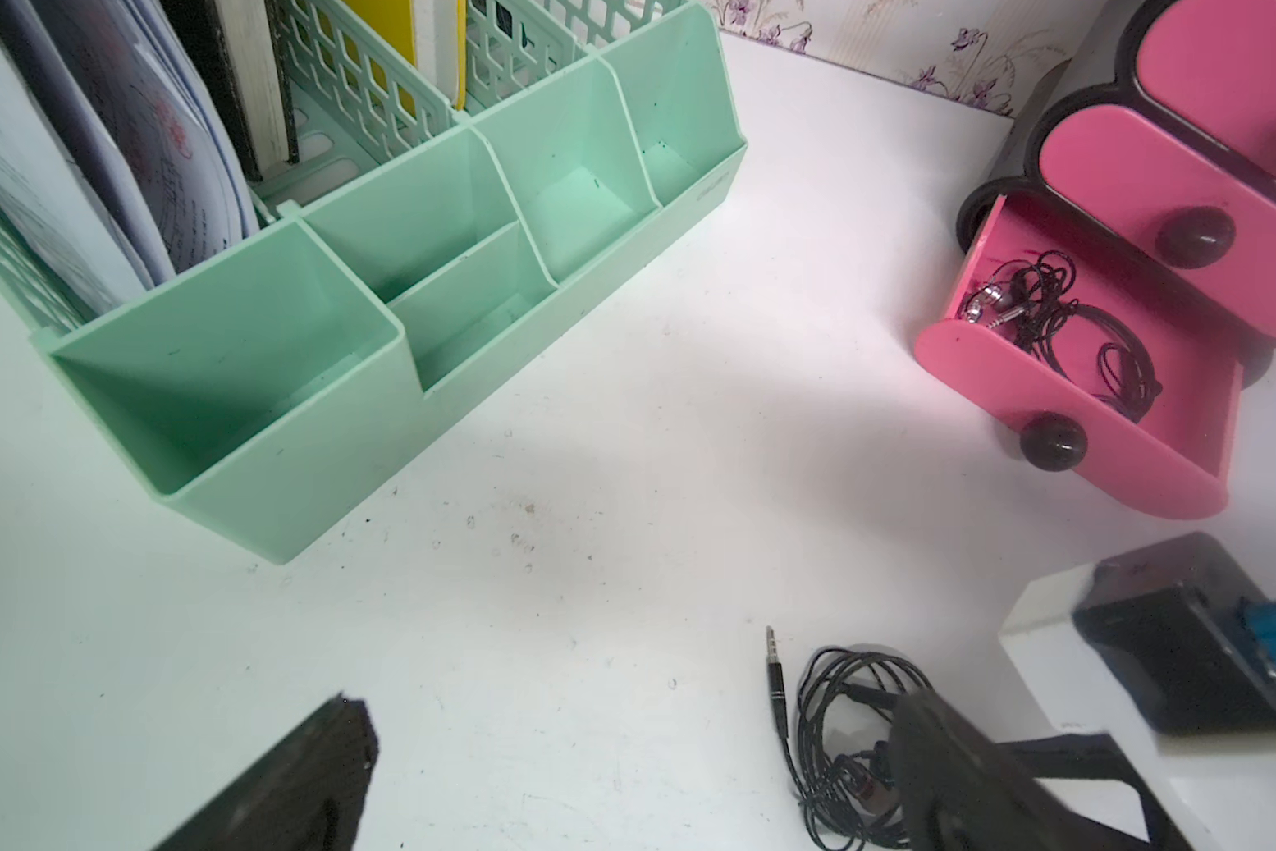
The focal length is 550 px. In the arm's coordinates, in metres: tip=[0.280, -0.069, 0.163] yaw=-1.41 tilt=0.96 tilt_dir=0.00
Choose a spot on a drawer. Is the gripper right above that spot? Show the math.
Drawer: pixel (1200, 221)
Where the gripper would land: (559, 715)
Error right in the picture ≈ 0.311 m
Error up in the picture ≈ 0.211 m
Picture right, in the arm's axes = (cos(yaw), sin(yaw)) = (cos(-1.41), sin(-1.41)) = (0.160, -0.987)
Picture up, in the arm's axes = (-sin(yaw), cos(yaw)) = (0.987, 0.160)
Move = error right · picture right + error up · picture up = 0.311 · (0.160, -0.987) + 0.211 · (0.987, 0.160) = (0.258, -0.273) m
Target = tip + move = (0.280, -0.069) + (0.258, -0.273) = (0.538, -0.342) m
Distance to move = √(0.258² + (-0.273)²) = 0.376 m
Lined up (within 0.02 m)? 0.376 ≥ 0.02, so no
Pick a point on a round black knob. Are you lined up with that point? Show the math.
Round black knob: pixel (1052, 436)
Where the gripper would land: (559, 715)
Error right in the picture ≈ 0.261 m
Error up in the picture ≈ 0.126 m
Picture right, in the arm's axes = (cos(yaw), sin(yaw)) = (cos(-1.41), sin(-1.41)) = (0.160, -0.987)
Picture up, in the arm's axes = (-sin(yaw), cos(yaw)) = (0.987, 0.160)
Move = error right · picture right + error up · picture up = 0.261 · (0.160, -0.987) + 0.126 · (0.987, 0.160) = (0.166, -0.237) m
Target = tip + move = (0.280, -0.069) + (0.166, -0.237) = (0.446, -0.306) m
Distance to move = √(0.166² + (-0.237)²) = 0.289 m
Lined up (within 0.02 m)? 0.289 ≥ 0.02, so no
